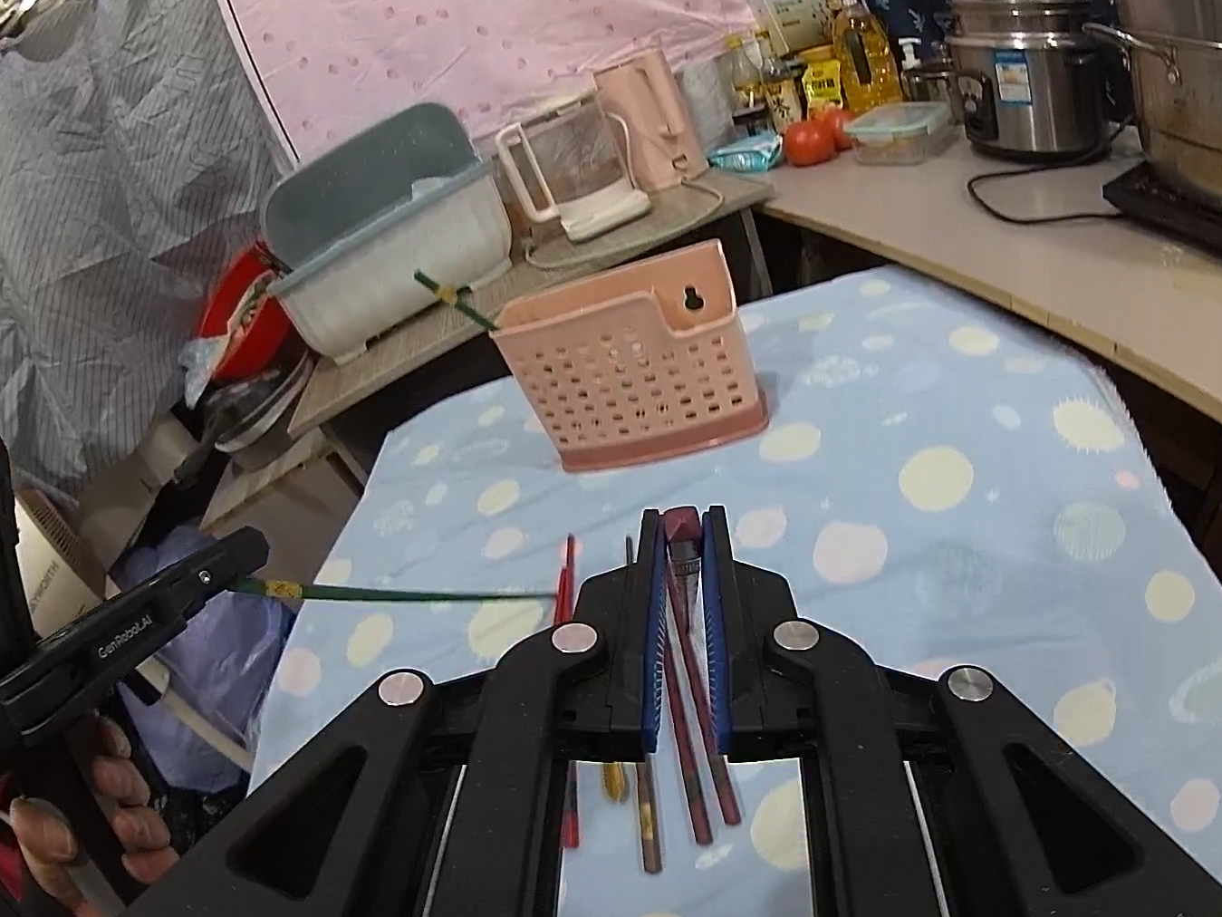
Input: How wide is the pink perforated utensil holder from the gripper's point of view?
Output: around 182 mm
